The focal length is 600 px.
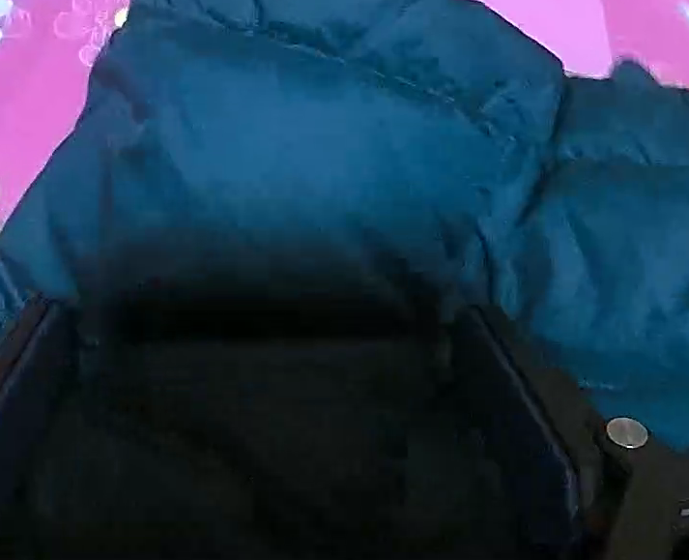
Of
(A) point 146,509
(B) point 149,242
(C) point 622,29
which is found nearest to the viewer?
(A) point 146,509

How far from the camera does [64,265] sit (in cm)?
11.7

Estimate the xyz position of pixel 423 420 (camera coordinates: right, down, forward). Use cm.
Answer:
(1.5, 2.7, 11.1)

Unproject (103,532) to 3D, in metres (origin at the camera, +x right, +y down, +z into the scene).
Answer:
(-0.037, 0.043, 0.087)

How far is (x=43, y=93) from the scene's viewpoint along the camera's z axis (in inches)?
7.14

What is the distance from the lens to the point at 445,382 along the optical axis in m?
0.12

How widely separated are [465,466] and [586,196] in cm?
6.5

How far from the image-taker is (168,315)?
0.12m

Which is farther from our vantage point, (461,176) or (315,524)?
(461,176)

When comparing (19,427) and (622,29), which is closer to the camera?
(19,427)

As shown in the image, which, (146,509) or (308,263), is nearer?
(146,509)

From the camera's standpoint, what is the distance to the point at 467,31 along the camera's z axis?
123 mm

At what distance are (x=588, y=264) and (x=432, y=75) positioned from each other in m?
0.05

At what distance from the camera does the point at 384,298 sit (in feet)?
0.40

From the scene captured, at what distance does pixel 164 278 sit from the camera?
0.383 feet

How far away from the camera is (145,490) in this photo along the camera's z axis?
0.312 feet

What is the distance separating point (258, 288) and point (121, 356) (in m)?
0.03

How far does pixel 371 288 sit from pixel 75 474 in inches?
2.63

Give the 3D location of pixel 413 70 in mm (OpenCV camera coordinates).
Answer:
(16, -45, 123)

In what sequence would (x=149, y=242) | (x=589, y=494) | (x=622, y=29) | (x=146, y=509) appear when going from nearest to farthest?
(x=589, y=494)
(x=146, y=509)
(x=149, y=242)
(x=622, y=29)

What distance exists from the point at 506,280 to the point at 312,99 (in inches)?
2.23

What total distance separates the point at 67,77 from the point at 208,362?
13.1 centimetres

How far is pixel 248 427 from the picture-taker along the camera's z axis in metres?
0.11
